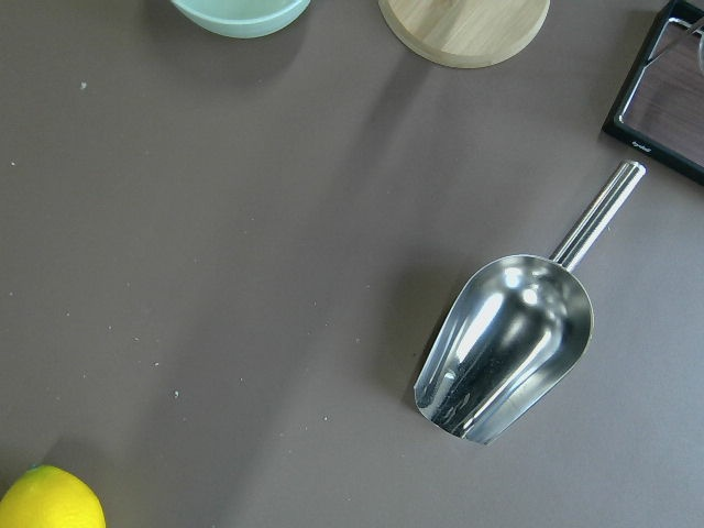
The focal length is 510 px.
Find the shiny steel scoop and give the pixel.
(506, 347)

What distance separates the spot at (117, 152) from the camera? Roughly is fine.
The camera is 404 millimetres from the spot at (117, 152).

